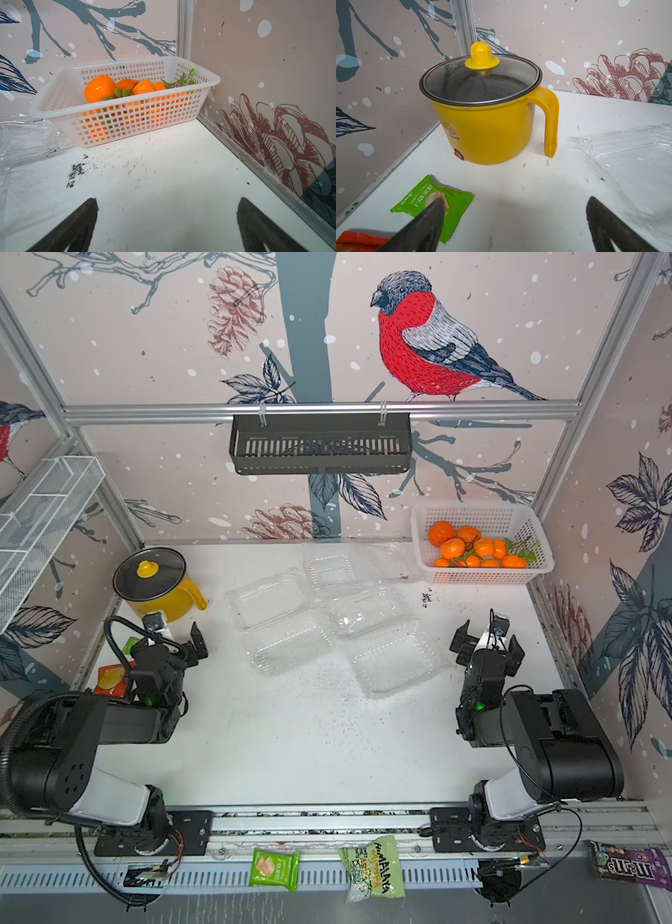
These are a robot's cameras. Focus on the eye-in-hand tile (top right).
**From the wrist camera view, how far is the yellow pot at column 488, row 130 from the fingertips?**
9.7 cm in a straight line.

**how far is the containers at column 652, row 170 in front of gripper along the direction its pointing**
10.8 cm.

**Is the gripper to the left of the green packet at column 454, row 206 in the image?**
Nope

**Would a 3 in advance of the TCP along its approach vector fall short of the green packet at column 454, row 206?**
Nope

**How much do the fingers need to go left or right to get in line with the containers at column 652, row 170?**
22.1 cm to the right, roughly.

